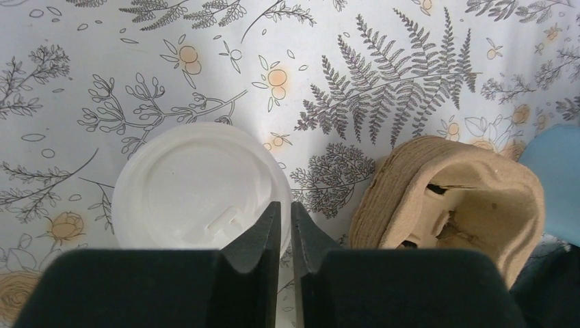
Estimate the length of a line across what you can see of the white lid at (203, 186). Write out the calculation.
Physical size ≈ 10.8 cm
Endpoints: (116, 183), (290, 190)
Apparent size = √((290 - 116)² + (190 - 183)²) = 174 px
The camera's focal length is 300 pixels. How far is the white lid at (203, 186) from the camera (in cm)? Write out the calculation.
Distance from the camera = focal length · physical size / apparent size = 300 · 10.8 / 174 = 18.6 cm
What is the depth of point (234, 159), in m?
0.186
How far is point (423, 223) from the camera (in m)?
0.212
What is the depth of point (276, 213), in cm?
12.8
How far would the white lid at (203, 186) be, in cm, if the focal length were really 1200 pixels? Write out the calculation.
Distance from the camera = focal length · physical size / apparent size = 1200 · 10.8 / 174 = 74.5 cm
